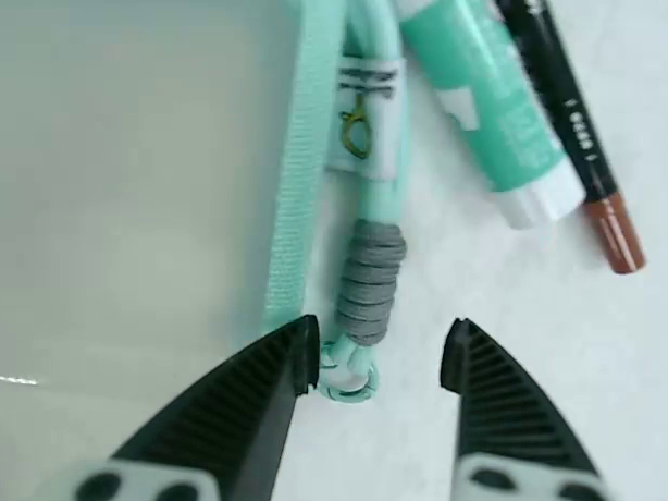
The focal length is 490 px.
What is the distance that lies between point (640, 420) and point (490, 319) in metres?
0.07

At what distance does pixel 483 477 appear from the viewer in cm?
7.6

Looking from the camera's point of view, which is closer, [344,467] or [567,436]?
[567,436]

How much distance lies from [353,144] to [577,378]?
0.359 feet

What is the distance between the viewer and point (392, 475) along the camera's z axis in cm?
18.0

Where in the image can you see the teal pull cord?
(370, 279)

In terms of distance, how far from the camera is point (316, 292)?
0.15 m

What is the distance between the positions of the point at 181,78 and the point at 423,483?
15.9cm

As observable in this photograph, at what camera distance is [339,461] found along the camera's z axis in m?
0.18

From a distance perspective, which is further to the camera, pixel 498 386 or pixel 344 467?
pixel 344 467

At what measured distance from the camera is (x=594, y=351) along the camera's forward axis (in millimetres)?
160

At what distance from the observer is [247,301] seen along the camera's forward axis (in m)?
0.16

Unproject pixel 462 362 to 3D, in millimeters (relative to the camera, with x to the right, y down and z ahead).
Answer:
(30, 26, 112)

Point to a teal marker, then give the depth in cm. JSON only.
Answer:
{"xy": [487, 100], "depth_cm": 11.3}

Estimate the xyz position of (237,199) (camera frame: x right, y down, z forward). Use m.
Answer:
(-0.029, -0.015, 0.146)

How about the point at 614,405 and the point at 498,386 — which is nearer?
the point at 498,386

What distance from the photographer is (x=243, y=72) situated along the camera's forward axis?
133 millimetres

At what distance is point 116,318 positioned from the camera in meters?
0.16

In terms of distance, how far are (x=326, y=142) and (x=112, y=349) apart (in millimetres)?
103

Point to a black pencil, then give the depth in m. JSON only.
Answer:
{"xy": [569, 112], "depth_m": 0.122}
